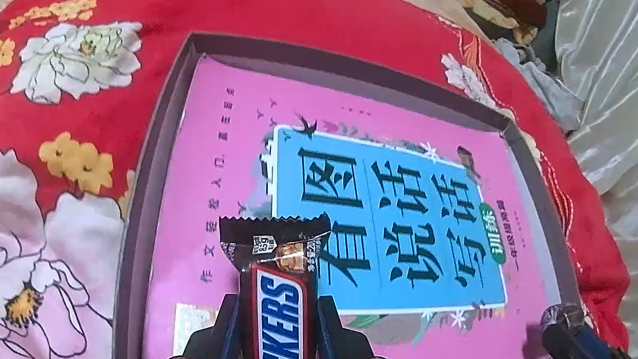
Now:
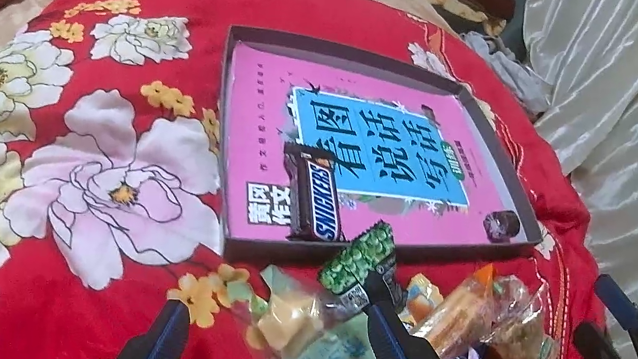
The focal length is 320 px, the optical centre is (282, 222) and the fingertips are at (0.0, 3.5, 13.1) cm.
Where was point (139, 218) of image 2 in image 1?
out of view
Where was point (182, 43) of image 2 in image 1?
[126, 61]
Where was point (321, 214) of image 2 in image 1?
out of view
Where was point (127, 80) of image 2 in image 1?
[33, 132]
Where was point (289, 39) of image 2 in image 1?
[276, 50]
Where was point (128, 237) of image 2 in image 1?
out of view
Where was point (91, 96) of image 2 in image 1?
out of view
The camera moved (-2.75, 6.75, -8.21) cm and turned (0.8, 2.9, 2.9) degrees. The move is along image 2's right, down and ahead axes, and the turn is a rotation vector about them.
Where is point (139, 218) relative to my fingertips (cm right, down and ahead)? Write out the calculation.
Match in image 1: out of view, so can't triangulate
Depth by eye: about 16.6 cm
Right of the camera: about -8.0 cm
Down from the camera: about -0.2 cm
Offset = (right, down, depth) - fingertips = (-8.0, -0.2, 16.6) - (0.0, 3.5, 13.1) = (-8.0, -3.7, 3.5) cm
Would the fingertips close on that exact spot? no
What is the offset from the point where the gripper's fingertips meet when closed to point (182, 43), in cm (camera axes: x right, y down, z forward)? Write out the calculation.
Match in image 1: (126, 61)
Lens distortion: too large to triangulate
Depth by eye: about 25.9 cm
Right of the camera: about -9.4 cm
Down from the camera: about -17.0 cm
Offset = (right, down, depth) - fingertips = (-9.4, -17.0, 25.9) - (0.0, 3.5, 13.1) = (-9.4, -20.5, 12.8) cm
Would the fingertips close on that exact spot? no
